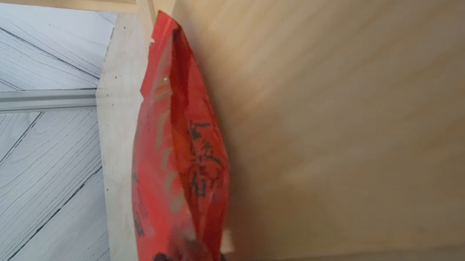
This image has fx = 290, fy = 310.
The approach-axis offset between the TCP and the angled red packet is 0.7 cm.
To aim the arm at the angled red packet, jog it 0.4 cm to the left and 3.0 cm up.
